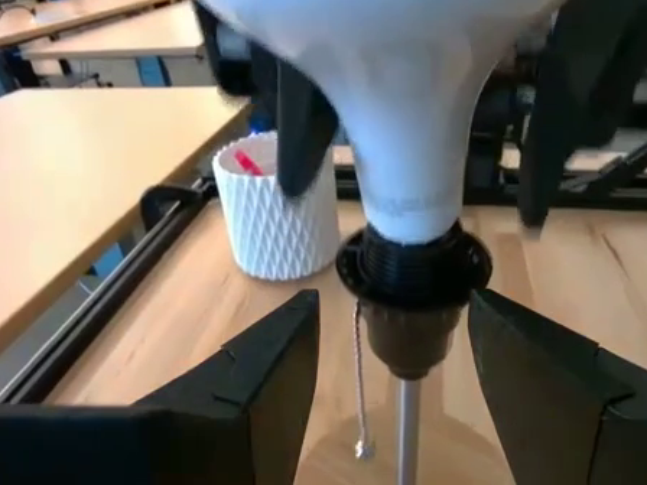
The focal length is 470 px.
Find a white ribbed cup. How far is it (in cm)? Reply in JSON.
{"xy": [283, 231], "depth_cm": 45.3}
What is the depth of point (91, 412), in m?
0.034
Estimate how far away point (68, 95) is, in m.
1.188
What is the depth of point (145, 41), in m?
1.846
